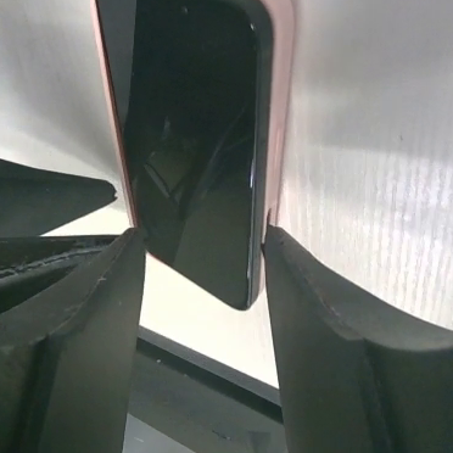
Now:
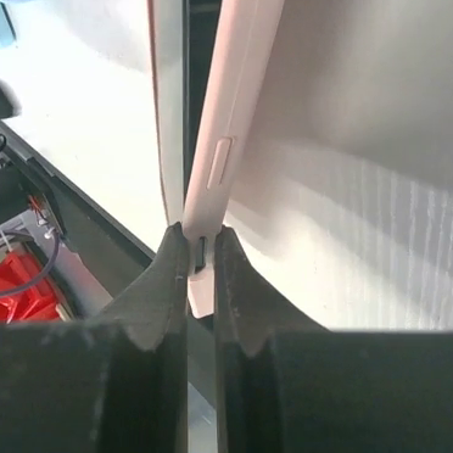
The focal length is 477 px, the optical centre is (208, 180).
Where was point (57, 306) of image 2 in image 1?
out of view
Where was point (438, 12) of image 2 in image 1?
[334, 136]
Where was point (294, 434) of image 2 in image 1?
on the gripper
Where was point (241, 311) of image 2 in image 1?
on the gripper
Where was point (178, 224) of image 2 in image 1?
moved
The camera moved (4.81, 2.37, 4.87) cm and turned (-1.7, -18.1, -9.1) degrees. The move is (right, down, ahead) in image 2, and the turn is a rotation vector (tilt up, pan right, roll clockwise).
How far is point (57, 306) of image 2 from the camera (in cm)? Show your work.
In image 1: out of view, so can't triangulate
Depth by eye: about 93.1 cm
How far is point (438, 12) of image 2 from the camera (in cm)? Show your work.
In image 1: (334, 136)
Lens distortion: small
Without the rotation = (334, 136) rotated by (1.7, 18.1, 9.1) degrees = (525, 151)
Disparity in y = 151 - 12 = 139 px
Pixels from centre = 151 - 180 = -29 px
Depth = (focal length * move down - pixels from centre * move ahead) / disparity = (477 * 2.37 - (-29) * 4.87) / 139 = (1130.49 - (-141.23)) / 139 = 1271.72 / 139 = 9.1 cm
